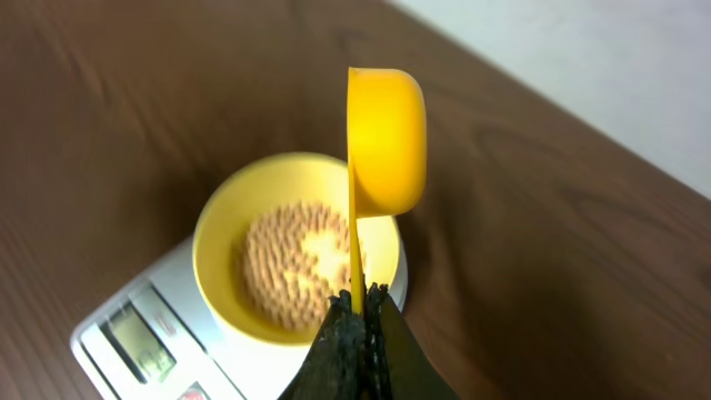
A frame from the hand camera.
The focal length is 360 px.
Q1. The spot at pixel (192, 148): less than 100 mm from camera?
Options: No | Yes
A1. No

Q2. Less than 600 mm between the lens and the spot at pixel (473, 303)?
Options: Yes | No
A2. Yes

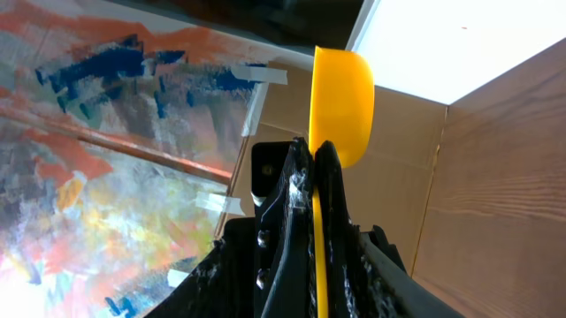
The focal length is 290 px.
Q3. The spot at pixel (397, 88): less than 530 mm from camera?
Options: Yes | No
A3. No

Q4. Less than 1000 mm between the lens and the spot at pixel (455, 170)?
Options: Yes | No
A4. Yes

